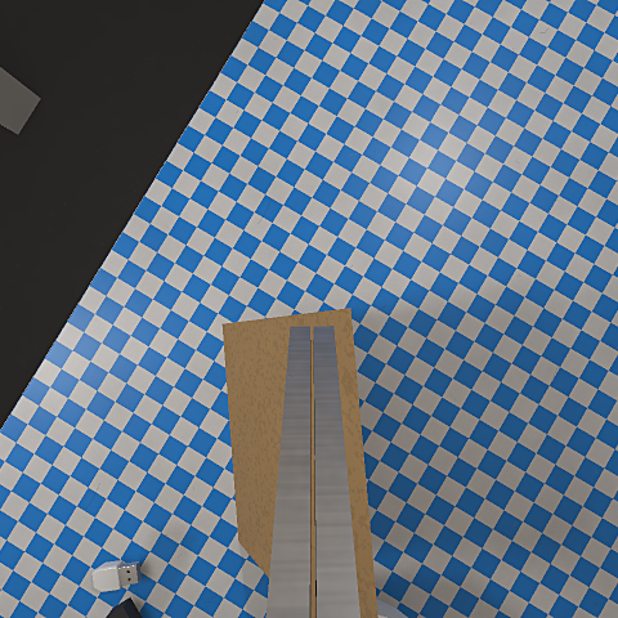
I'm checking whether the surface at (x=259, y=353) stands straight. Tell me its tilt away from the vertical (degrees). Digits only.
36
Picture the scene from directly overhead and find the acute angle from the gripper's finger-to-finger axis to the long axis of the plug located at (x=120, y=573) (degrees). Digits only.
8
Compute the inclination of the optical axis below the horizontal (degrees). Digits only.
87
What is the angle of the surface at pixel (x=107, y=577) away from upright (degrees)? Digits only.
90
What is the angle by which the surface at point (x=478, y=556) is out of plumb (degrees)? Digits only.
90
